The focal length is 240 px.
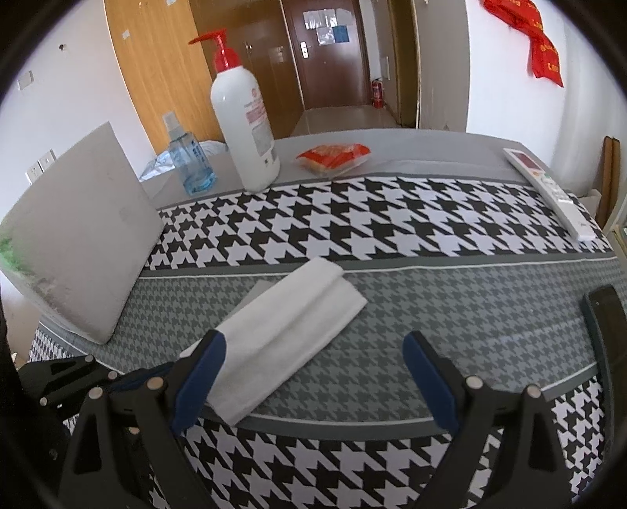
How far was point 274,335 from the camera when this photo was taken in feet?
0.432

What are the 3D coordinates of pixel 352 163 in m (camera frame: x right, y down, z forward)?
(0.043, -0.114, 0.247)

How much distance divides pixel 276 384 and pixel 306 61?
3777 millimetres

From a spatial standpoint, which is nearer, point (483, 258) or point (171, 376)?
point (171, 376)

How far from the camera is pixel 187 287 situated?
19.2 cm

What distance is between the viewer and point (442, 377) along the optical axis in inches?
2.83

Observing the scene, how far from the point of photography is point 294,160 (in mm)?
306

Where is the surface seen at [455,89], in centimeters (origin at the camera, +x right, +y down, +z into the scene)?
(74.9, -93.5, 84.0)

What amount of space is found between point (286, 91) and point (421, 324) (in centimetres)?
293.0

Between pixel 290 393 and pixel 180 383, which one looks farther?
pixel 290 393

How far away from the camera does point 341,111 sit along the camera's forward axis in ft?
9.206

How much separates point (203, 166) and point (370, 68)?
3.563 m

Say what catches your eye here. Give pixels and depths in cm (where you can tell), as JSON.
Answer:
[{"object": "red snack packet", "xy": [333, 155], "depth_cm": 25.0}, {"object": "blue spray bottle", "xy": [192, 161], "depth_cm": 27.1}, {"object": "white pump bottle", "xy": [247, 129], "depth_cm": 21.0}, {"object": "dark phone", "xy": [607, 325]}, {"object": "white remote", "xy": [553, 192]}]

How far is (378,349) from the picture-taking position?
0.134 metres

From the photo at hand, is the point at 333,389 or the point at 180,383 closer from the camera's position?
the point at 180,383

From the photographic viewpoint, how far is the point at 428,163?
25.6cm

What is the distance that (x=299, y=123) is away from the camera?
8.759ft

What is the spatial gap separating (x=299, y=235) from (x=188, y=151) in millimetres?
204
